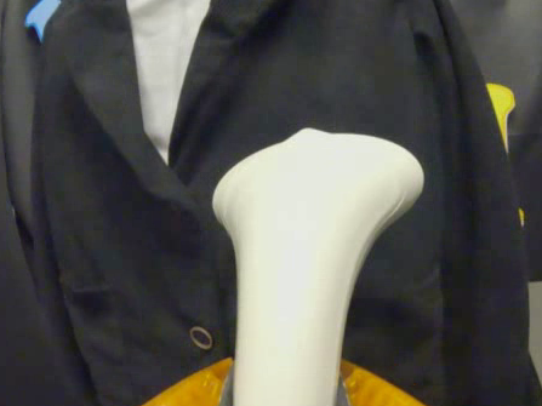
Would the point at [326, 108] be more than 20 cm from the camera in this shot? Yes
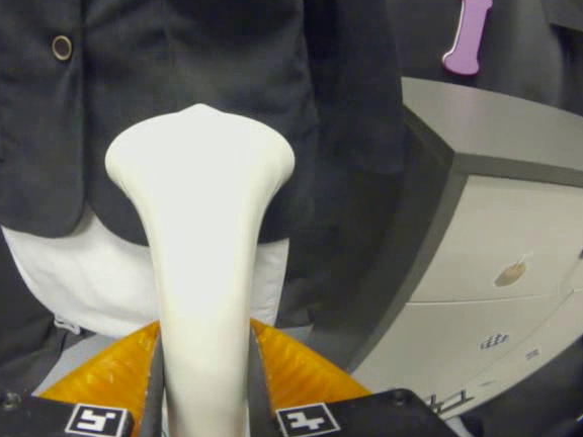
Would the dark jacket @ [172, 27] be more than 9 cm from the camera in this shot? Yes
